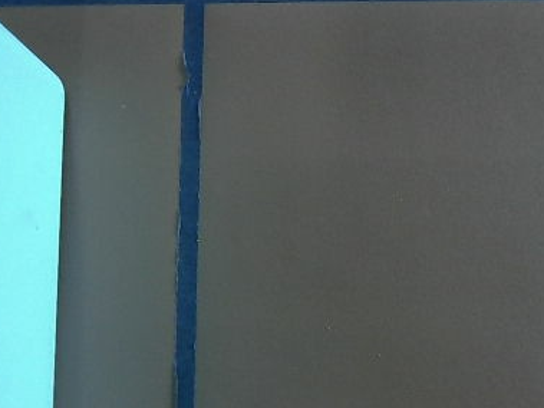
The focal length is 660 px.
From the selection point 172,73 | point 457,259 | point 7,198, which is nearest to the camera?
point 7,198

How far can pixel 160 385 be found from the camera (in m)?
0.32

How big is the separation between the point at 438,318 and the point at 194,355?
11.7 centimetres

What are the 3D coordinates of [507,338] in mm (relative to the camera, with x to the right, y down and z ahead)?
(109, 62, 298)

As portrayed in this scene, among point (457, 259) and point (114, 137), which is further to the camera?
point (114, 137)

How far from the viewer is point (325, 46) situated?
0.32 metres

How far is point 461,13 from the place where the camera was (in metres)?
0.32

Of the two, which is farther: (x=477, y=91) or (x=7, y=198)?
(x=477, y=91)

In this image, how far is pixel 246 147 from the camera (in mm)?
323

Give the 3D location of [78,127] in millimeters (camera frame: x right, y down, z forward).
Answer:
(-94, -37, 334)

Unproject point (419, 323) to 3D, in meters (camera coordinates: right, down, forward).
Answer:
(0.069, 0.056, 0.304)

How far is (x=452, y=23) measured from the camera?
31.5cm

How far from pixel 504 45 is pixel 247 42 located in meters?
0.12

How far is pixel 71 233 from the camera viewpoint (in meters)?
0.33

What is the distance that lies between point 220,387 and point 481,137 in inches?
6.73

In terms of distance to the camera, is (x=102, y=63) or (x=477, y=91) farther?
(x=102, y=63)

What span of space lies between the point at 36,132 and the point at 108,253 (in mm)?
65

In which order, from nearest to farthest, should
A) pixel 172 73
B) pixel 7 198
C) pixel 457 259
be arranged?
pixel 7 198, pixel 457 259, pixel 172 73

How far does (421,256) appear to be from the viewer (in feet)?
1.01

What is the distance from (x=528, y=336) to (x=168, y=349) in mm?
169

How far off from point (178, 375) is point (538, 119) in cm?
20.9

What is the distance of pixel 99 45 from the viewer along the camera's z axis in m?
0.34

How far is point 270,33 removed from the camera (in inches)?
12.84
